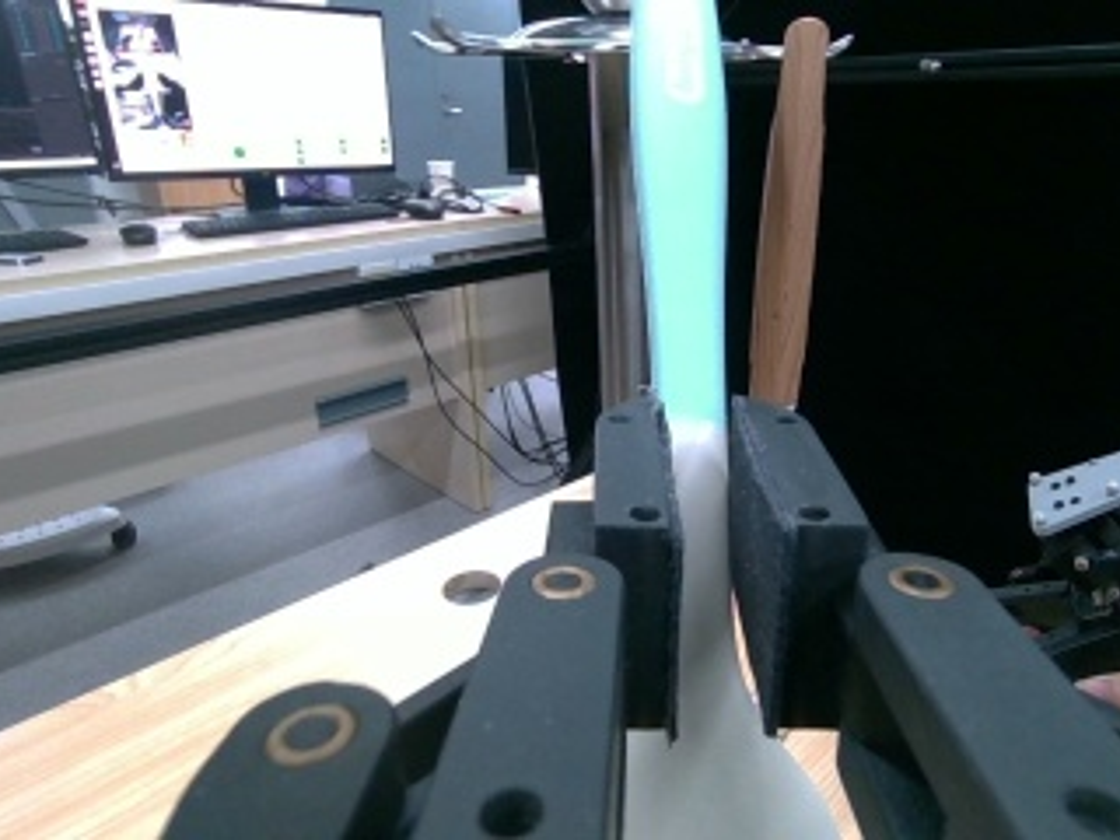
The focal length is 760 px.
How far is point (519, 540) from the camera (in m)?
0.703
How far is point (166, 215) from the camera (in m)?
1.722
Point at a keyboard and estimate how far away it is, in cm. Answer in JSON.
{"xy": [285, 218], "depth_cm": 166.0}
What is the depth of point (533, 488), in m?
2.025
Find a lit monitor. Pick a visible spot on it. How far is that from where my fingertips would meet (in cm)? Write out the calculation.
Where the fingertips would meet: at (681, 470), depth ≈ 11.4 cm
Lit monitor: at (243, 82), depth ≈ 162.7 cm
Forward = object depth - fingertip depth = 162.7 - 11.4 = 151.3 cm
Right of the fingertips ≈ -81.6 cm
Down from the fingertips ≈ -73.7 cm
Total distance = √(forward² + right² + down²) = √(151.3² + (-81.6)² + (-73.7)²) = 187.0 cm
